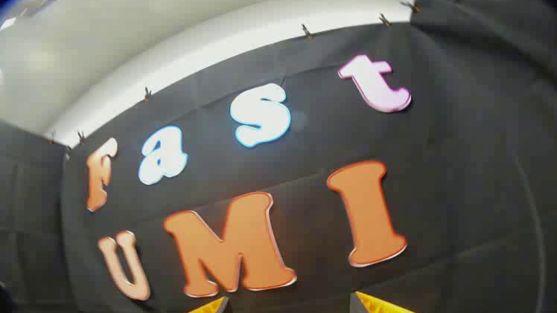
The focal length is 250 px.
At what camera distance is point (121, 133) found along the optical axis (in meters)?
0.846

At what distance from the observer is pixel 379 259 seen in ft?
1.607

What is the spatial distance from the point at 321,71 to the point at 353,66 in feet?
0.391

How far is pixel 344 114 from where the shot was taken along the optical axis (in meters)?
0.678

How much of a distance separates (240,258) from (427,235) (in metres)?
0.497

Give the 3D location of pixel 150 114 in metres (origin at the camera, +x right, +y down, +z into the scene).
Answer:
(-0.509, -0.208, 0.842)

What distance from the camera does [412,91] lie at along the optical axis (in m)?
0.671

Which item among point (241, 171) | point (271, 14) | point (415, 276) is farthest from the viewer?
point (271, 14)

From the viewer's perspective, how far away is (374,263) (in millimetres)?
490

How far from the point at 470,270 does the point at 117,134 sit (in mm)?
1369

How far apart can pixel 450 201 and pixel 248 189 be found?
1.846ft

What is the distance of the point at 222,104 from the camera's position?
80.2 centimetres

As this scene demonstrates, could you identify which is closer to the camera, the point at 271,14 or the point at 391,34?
the point at 391,34

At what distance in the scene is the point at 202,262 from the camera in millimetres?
579

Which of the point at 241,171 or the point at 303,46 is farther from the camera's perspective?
the point at 303,46

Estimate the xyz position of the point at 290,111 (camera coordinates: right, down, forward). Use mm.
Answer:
(37, -161, 725)

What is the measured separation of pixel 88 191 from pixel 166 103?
0.559m

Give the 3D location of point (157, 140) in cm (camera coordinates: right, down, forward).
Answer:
(-43.7, -8.2, 78.4)

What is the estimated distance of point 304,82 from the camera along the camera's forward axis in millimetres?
769

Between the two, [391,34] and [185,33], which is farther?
[185,33]

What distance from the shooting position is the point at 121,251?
0.642 metres

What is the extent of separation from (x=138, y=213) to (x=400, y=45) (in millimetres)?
1219

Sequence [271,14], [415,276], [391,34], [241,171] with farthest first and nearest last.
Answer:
[271,14]
[391,34]
[241,171]
[415,276]
